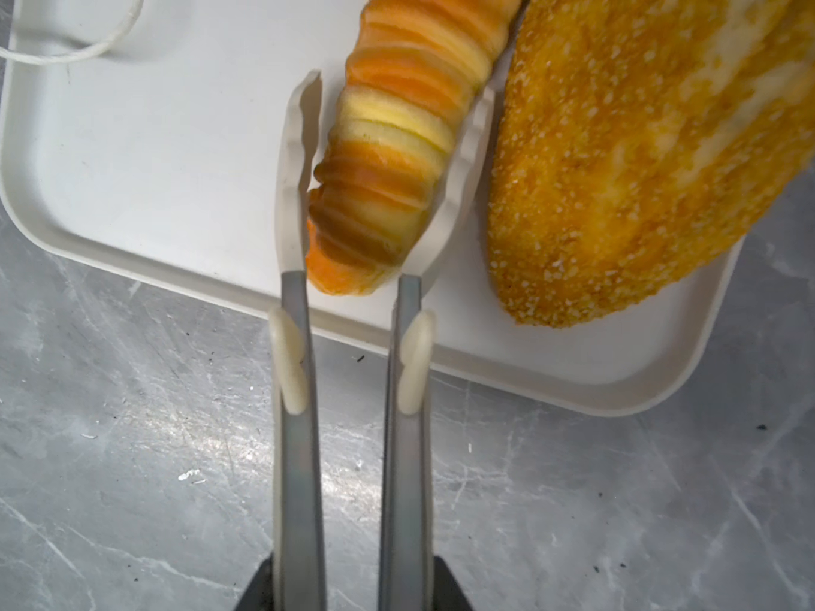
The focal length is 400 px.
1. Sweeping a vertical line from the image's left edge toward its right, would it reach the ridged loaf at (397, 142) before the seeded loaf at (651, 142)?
yes
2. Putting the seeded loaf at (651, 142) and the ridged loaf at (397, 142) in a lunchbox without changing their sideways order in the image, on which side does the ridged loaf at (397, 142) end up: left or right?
left
